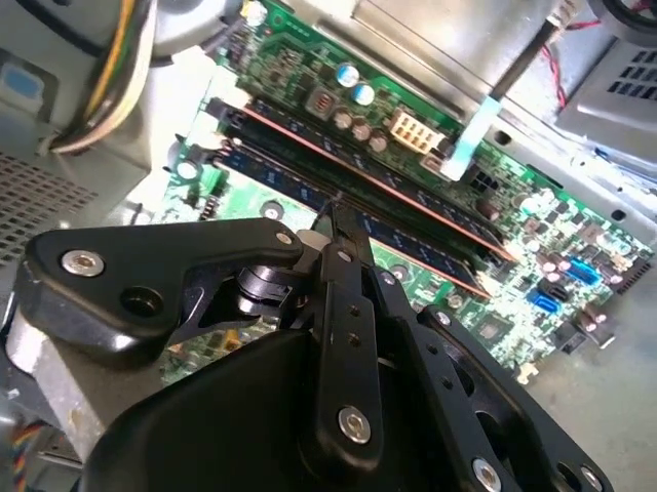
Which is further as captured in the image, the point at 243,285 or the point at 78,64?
the point at 78,64

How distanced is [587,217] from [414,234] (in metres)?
0.095

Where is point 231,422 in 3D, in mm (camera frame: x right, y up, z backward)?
(-14, -27, -61)

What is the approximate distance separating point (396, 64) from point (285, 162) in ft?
0.216

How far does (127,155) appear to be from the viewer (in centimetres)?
19.1

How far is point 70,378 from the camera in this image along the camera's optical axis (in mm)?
62

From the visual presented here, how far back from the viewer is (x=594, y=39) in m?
0.184

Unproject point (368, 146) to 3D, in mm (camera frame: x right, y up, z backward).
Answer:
(18, 44, -179)

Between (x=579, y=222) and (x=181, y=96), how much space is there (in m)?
0.206

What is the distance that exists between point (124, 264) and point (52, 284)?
0.013 meters

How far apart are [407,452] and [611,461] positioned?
0.188m

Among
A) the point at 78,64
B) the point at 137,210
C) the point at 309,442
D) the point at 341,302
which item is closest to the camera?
the point at 309,442

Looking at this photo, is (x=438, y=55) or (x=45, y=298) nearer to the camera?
(x=45, y=298)

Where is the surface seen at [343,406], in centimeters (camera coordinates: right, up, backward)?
(0.3, -2.6, -6.5)

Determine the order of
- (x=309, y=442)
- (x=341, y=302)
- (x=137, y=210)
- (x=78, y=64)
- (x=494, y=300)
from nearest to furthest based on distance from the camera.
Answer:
1. (x=309, y=442)
2. (x=341, y=302)
3. (x=78, y=64)
4. (x=137, y=210)
5. (x=494, y=300)

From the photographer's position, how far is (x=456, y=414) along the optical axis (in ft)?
0.243

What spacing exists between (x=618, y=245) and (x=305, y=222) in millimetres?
166

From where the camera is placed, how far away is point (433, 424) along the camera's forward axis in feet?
0.236

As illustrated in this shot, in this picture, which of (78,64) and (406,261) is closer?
(78,64)

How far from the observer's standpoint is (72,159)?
0.556ft

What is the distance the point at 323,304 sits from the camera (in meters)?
0.090

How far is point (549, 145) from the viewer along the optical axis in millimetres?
205

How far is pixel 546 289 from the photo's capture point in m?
0.221
